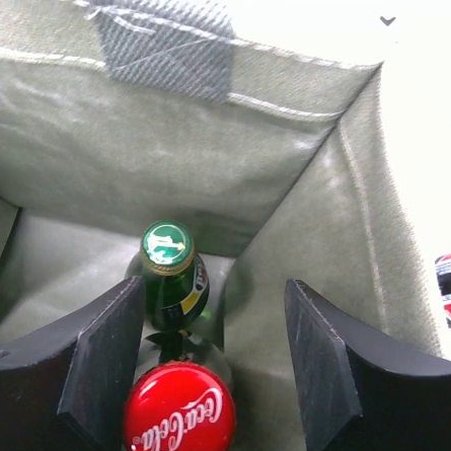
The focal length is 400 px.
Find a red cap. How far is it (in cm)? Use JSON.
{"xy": [180, 409], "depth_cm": 9.2}
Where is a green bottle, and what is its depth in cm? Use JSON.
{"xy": [169, 264], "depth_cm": 20.1}
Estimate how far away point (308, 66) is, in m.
0.133
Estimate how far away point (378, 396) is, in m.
0.064
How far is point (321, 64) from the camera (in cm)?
13.2
